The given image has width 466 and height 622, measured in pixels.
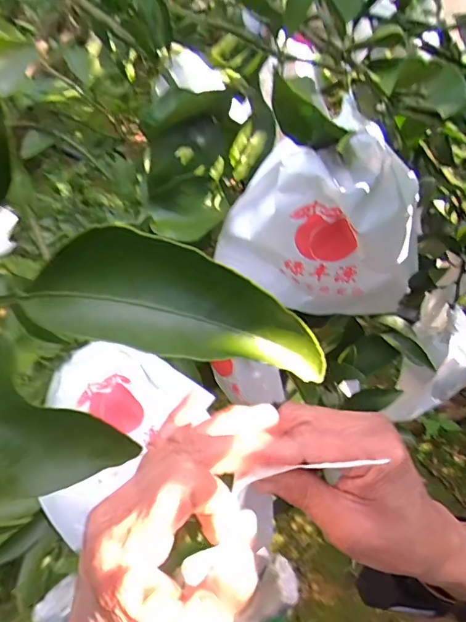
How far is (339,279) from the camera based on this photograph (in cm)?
33.4

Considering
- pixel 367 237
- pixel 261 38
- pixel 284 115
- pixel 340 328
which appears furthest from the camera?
pixel 340 328

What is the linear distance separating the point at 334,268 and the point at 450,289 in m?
0.157

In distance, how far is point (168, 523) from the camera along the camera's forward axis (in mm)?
177

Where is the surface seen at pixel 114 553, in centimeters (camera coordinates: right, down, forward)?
(-4.5, 9.2, 17.3)

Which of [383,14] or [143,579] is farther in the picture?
[383,14]

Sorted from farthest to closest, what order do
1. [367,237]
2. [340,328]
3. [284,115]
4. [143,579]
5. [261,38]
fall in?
1. [340,328]
2. [261,38]
3. [367,237]
4. [284,115]
5. [143,579]

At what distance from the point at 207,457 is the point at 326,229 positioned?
17.2 cm

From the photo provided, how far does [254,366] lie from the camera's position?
1.389 ft

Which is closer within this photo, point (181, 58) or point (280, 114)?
point (280, 114)

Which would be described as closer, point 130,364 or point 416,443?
point 130,364

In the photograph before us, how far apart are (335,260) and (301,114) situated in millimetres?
108

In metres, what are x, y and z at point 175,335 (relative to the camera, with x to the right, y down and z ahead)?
(-0.057, 0.025, 0.456)

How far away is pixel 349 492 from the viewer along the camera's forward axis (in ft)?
0.774

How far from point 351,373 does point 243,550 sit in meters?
0.223

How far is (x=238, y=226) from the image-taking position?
13.46 inches

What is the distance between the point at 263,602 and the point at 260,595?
0.033 ft

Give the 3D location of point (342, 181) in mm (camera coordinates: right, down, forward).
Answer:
(67, -79, 277)

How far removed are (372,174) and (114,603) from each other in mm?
256

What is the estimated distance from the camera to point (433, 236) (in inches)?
15.31

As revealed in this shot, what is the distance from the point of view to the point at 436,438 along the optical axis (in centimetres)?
136.3

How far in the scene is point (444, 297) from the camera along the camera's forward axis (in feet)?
1.438

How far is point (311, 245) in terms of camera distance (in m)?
0.313
